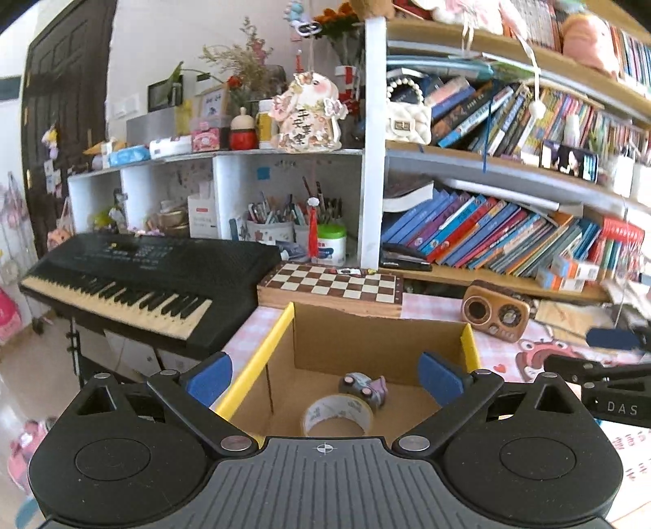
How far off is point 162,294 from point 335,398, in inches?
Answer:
18.3 inches
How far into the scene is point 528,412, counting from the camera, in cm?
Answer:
6.2 centimetres
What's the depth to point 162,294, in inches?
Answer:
23.6 inches
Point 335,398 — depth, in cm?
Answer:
34.3 centimetres
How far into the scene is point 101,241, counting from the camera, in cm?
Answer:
81.3 centimetres
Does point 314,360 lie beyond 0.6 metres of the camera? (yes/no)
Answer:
no
